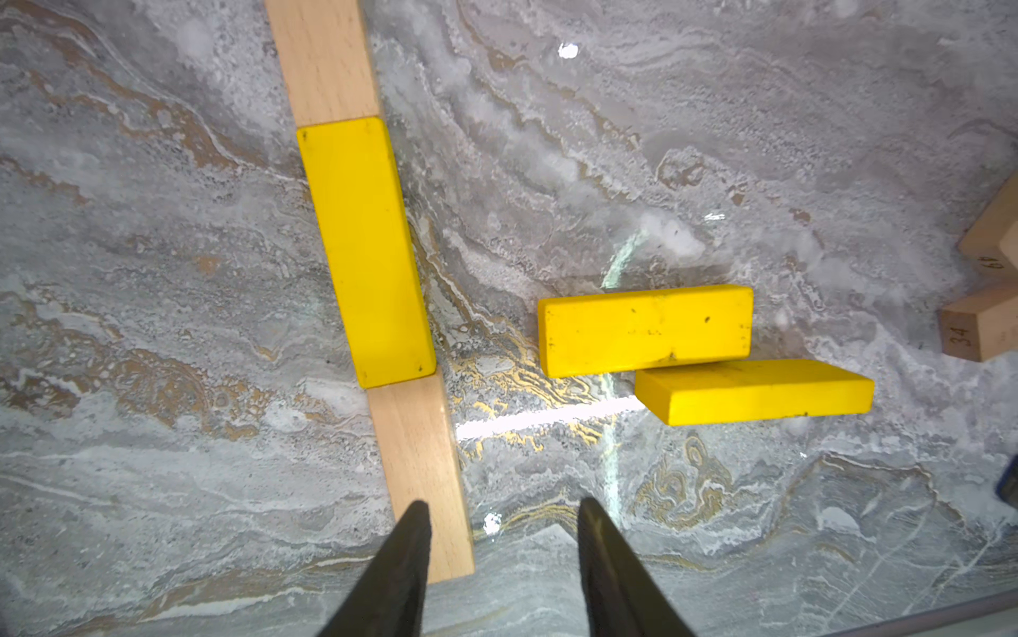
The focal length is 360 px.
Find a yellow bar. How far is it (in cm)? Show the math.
Location: (367, 252)
Edges: (328, 260), (410, 240)
Apparent span = √((410 - 328)² + (260 - 240)²) = 84 px
Physical span ≈ 3.1 cm
Depth = focal length × physical span / apparent span = 360 × 3.1 / 84 = 13.3 cm
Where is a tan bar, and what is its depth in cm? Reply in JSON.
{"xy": [421, 468], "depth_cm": 14.9}
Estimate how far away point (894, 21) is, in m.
0.153
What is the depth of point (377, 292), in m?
0.135
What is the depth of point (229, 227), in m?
0.139
